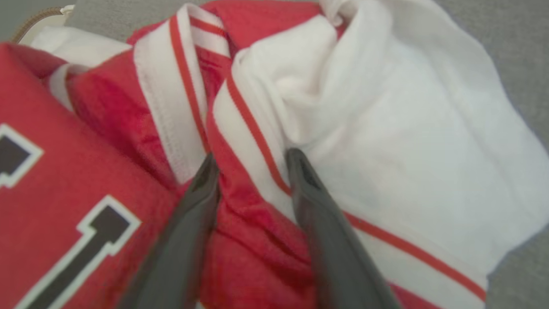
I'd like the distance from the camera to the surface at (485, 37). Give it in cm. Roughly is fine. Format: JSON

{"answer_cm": 9}

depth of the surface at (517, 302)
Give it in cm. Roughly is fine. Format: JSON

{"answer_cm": 8}

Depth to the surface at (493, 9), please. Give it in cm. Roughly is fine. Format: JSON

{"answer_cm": 9}

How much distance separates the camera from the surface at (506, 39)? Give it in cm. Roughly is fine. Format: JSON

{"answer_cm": 9}

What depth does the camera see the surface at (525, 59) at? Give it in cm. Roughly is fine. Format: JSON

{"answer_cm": 9}

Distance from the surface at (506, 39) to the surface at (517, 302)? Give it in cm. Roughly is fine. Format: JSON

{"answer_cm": 9}

